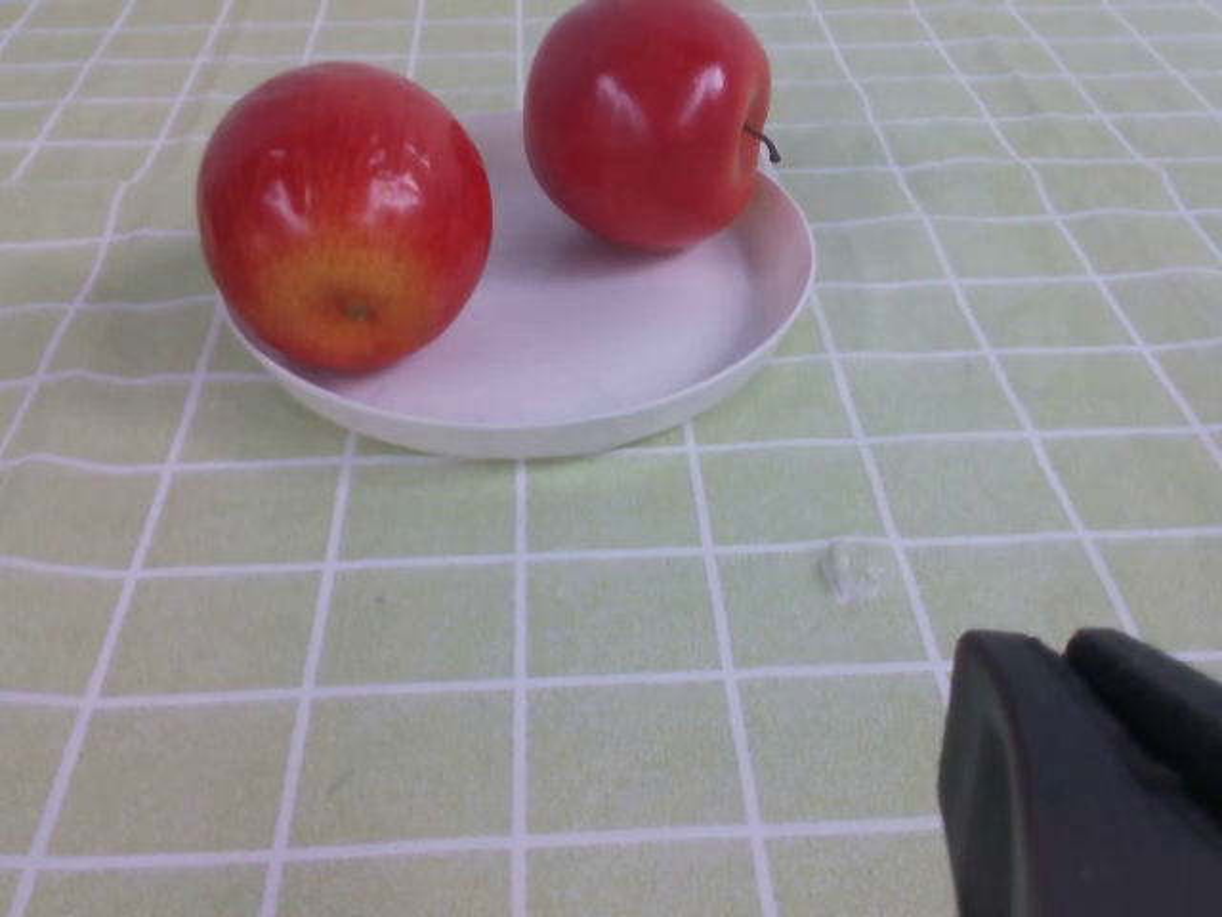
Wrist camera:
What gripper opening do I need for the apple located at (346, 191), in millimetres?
I'd say 82 mm.
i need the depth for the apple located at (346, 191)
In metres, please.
Around 0.297 m.
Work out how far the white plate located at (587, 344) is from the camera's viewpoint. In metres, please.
Somewhere near 0.362 m.
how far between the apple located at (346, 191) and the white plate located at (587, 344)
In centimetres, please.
Straight line: 9.5 cm.
